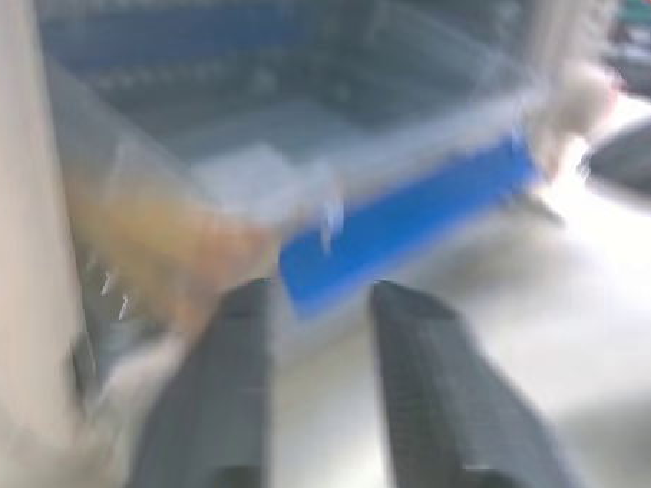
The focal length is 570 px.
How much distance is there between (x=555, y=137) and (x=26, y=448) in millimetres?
306

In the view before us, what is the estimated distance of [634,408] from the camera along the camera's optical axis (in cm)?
22.6

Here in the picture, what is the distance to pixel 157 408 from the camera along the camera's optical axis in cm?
6.8

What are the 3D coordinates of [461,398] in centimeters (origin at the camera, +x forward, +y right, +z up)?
(6.7, 1.6, -1.8)

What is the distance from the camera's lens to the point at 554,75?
0.312 meters

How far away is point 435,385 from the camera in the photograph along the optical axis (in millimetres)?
69

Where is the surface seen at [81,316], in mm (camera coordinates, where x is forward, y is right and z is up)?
(148, -66, -20)

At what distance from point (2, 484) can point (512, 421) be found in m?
0.160

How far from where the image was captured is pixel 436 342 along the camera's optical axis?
0.077 meters

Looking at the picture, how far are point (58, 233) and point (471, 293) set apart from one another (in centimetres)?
20.3

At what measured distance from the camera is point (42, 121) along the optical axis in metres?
0.115

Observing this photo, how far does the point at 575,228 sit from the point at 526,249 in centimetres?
5.2

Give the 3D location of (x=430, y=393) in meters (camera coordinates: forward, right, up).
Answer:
(0.068, 0.013, -0.018)

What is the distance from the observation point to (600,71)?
32.4cm

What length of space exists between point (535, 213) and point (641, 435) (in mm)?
168

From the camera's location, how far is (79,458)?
0.171m

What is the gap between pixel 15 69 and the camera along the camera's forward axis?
0.346 feet
